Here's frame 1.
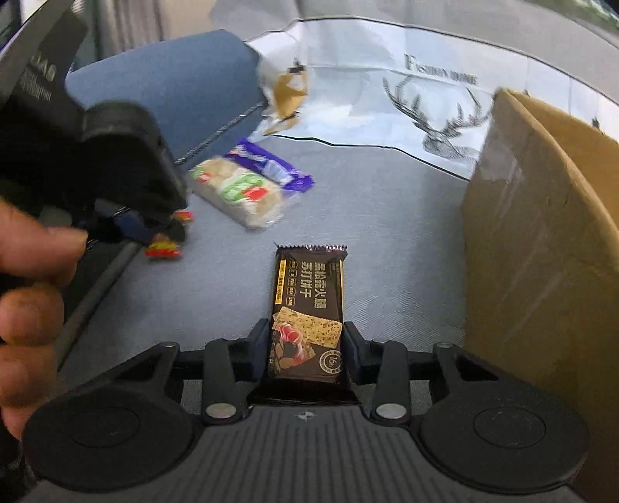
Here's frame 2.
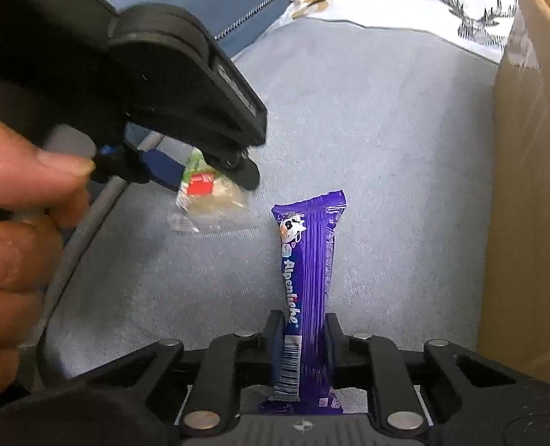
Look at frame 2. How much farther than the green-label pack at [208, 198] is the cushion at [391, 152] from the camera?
1.6 inches
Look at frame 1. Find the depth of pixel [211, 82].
11.2 inches
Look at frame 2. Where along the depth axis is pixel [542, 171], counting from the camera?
4.9 inches
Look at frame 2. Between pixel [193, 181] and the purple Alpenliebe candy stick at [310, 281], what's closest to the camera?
the purple Alpenliebe candy stick at [310, 281]
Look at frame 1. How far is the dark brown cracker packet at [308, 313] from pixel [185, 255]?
5.4 inches
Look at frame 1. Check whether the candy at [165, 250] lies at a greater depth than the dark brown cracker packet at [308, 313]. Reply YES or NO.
YES
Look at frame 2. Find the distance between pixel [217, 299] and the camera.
7.8 inches
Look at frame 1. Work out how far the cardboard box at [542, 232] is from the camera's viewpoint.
4.0 inches
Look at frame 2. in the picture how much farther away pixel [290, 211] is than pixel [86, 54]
3.4 inches
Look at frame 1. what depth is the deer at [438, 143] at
14.2 inches
